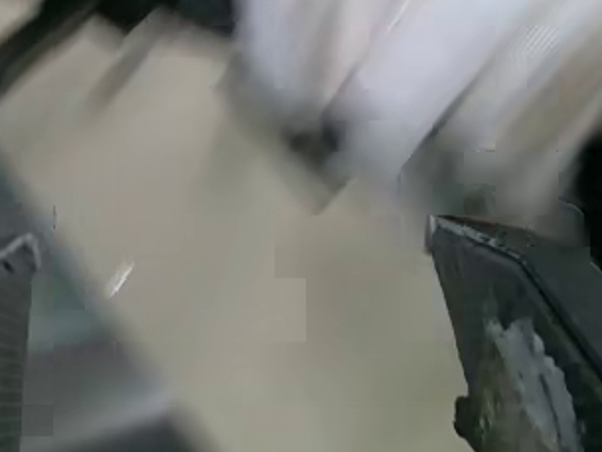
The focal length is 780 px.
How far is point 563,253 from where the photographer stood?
3.28 inches

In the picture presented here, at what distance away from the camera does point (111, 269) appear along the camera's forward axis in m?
0.222

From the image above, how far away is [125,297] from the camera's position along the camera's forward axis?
0.709ft

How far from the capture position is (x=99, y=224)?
9.04 inches

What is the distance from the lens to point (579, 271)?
80 millimetres

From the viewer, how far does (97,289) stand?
223 mm

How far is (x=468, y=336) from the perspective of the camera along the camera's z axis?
0.096 m

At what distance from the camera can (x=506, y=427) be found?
0.279 ft

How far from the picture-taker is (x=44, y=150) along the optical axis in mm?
253
